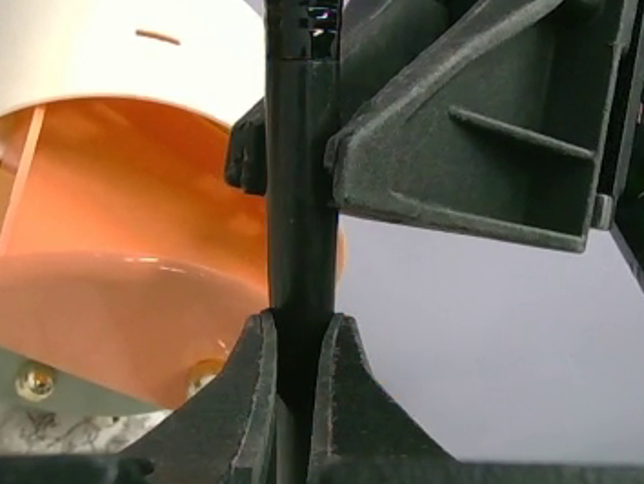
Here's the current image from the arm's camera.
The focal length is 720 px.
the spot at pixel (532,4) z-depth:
0.154m
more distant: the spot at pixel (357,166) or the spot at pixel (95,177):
the spot at pixel (95,177)
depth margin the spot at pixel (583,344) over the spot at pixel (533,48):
0.544m
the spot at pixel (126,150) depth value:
0.346m
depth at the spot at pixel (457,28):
0.153m
